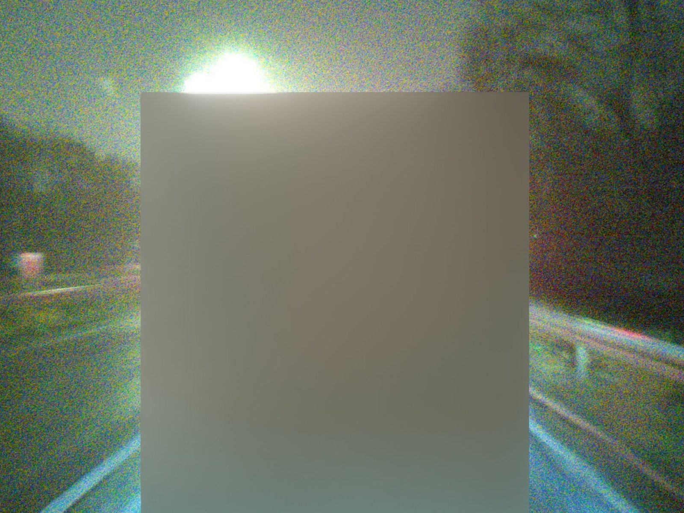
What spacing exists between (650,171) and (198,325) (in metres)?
14.7

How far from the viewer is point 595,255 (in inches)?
792

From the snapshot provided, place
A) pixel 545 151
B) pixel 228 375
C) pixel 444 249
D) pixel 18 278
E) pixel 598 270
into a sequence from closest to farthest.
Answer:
1. pixel 228 375
2. pixel 598 270
3. pixel 545 151
4. pixel 444 249
5. pixel 18 278

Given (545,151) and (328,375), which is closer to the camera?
(328,375)

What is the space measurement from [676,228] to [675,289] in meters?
2.44

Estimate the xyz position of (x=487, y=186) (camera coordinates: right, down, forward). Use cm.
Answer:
(449, -206, 2139)

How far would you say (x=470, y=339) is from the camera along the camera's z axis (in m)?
12.4

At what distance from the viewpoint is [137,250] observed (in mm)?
65799

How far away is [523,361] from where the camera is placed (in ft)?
32.0

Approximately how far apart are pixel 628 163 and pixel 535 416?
15.0 m

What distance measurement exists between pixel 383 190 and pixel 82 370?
13785 mm

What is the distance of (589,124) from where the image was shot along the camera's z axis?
21.5 meters

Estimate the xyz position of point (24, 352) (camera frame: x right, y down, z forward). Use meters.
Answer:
(-5.01, 1.43, 10.86)

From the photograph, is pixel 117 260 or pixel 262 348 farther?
pixel 117 260

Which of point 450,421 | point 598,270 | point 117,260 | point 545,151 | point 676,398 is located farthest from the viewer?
point 117,260

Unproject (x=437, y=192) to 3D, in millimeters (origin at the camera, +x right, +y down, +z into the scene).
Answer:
(2975, -1907, 21423)

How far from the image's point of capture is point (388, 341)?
975 centimetres

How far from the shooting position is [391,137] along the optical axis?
21.4 meters

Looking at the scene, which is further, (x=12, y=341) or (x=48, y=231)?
(x=48, y=231)

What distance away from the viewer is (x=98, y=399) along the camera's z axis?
735cm

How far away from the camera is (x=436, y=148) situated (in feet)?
70.3

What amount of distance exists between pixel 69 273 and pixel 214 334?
3910 cm

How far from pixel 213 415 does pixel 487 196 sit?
16.0m
